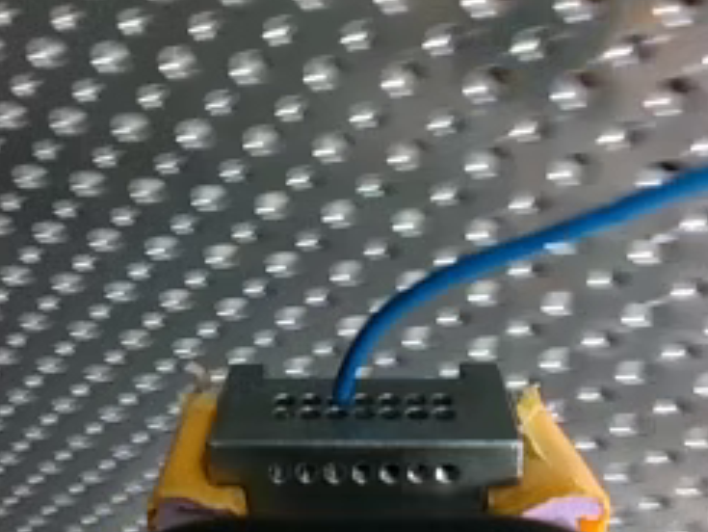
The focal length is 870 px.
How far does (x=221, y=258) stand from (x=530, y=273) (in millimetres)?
94

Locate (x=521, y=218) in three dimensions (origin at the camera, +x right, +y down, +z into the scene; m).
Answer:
(0.043, -0.012, 0.224)

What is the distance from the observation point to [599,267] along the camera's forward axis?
22.6 centimetres

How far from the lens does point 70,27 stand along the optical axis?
0.23m

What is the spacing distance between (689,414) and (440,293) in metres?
0.08

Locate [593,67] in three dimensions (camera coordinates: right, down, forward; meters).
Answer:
(0.054, -0.044, 0.198)

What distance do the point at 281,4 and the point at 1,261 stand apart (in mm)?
148

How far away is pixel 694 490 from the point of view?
25.8 centimetres

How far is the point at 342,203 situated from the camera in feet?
0.79

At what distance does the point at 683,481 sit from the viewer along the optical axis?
25.8 centimetres

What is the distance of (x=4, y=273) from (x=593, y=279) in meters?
0.20

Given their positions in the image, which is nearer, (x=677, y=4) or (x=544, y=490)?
(x=544, y=490)

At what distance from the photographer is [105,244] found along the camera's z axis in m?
0.28

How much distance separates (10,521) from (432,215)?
0.28 meters

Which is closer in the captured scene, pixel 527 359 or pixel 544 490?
pixel 544 490

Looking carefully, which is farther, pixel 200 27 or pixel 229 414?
pixel 200 27

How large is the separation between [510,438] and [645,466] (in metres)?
0.17

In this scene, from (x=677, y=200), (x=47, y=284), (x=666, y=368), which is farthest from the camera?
(x=47, y=284)

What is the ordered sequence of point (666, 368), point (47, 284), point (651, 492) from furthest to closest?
point (47, 284), point (651, 492), point (666, 368)

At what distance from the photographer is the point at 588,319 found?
23.6 centimetres

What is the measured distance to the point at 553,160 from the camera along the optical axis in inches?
8.39

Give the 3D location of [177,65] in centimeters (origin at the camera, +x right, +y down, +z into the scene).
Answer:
(-4.6, -5.3, 23.1)

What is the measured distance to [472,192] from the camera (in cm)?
22.5
